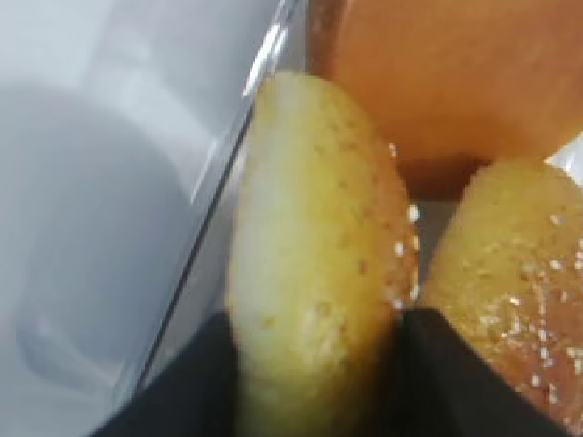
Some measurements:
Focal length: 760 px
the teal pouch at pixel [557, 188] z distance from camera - Teal pouch not visible.
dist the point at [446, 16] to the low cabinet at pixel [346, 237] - Low cabinet not visible.
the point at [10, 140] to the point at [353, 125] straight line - 12 cm.
